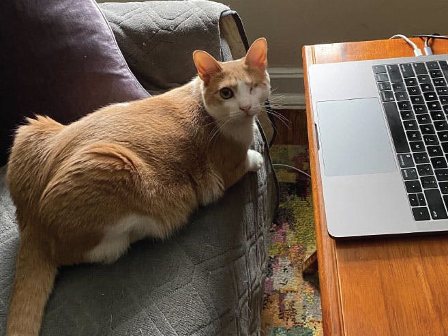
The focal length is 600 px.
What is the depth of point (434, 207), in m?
0.737
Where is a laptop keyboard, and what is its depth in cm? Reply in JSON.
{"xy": [436, 144], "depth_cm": 80.9}
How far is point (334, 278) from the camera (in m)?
0.712
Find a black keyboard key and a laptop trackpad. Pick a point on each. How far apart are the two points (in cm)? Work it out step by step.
Black keyboard key: at (396, 128), depth ≈ 83.3 cm
Laptop trackpad: at (354, 137), depth ≈ 82.6 cm
Gap across the image ≈ 6.1 cm
Depth gap = 83.3 - 82.6 = 0.7 cm
Straight-line distance = sqrt(gap across the image^2 + depth gap^2) = sqrt(6.1^2 + 0.7^2) = 6.1 cm
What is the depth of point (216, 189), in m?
0.980
